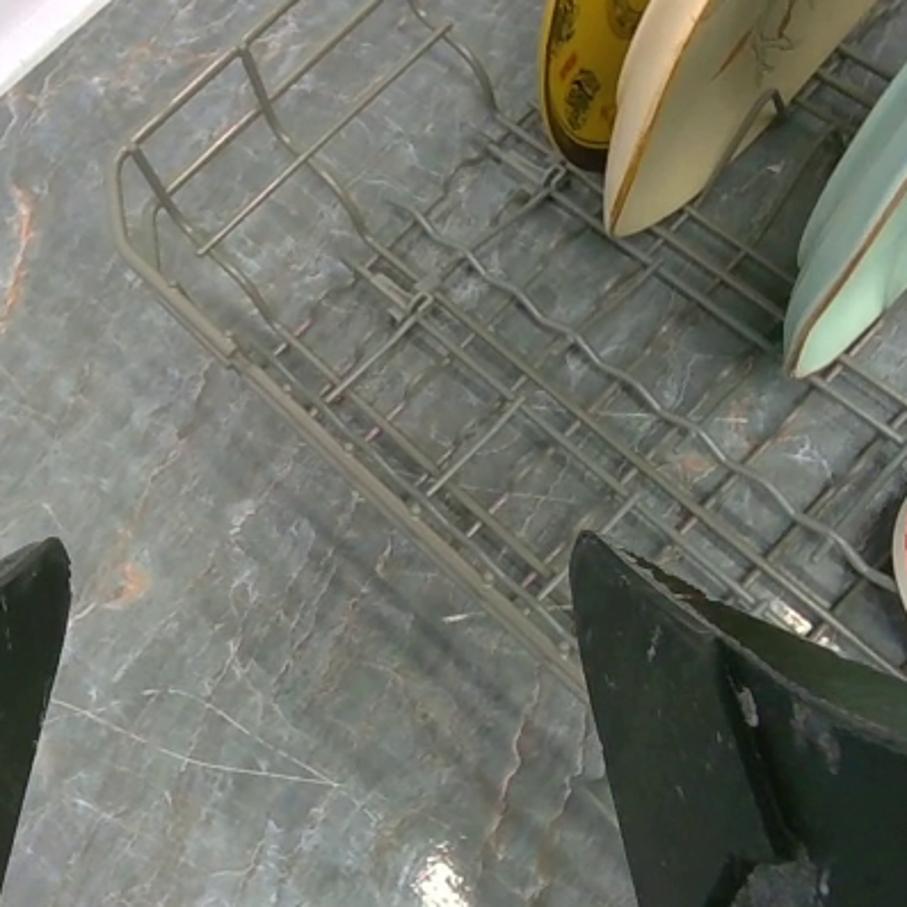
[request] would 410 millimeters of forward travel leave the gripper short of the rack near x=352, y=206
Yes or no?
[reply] no
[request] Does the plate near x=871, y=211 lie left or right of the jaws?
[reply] right
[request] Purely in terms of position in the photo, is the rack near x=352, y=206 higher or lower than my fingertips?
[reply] higher
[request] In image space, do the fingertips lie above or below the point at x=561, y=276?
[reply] below
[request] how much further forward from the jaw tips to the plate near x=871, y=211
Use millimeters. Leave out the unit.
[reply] 109
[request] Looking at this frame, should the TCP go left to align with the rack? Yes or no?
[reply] no
